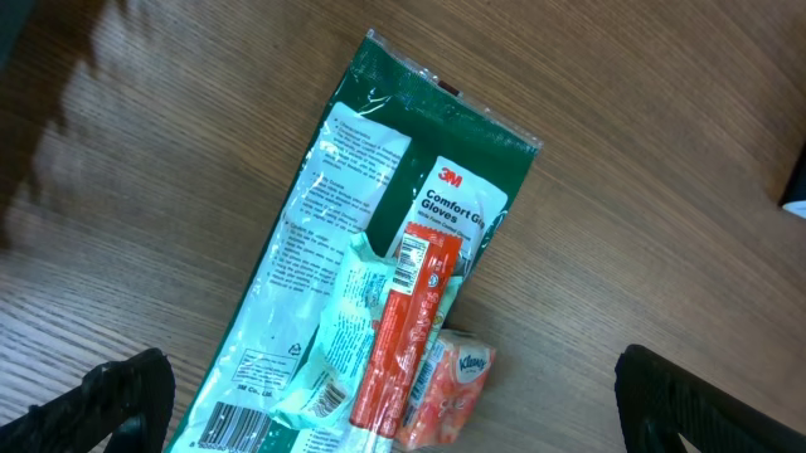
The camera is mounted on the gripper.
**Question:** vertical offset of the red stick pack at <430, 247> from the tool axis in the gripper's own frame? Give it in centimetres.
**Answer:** down 3.9 centimetres

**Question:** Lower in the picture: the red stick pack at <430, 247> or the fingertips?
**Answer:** the fingertips

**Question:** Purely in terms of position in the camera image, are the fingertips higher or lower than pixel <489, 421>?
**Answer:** higher

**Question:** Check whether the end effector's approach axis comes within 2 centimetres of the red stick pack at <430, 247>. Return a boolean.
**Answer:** false

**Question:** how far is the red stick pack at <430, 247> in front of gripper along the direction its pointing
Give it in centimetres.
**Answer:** 13.1 centimetres

